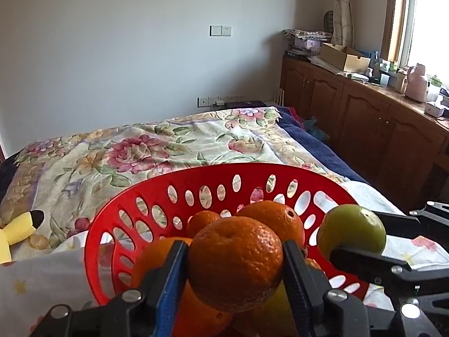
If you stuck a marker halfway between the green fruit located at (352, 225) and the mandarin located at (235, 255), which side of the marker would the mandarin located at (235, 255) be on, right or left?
left
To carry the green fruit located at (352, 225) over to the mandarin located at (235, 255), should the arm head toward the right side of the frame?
no
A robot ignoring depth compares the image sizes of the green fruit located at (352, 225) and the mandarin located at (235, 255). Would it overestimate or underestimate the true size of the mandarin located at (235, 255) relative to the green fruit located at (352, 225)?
overestimate
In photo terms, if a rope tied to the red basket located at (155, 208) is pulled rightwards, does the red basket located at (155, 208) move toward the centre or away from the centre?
toward the centre
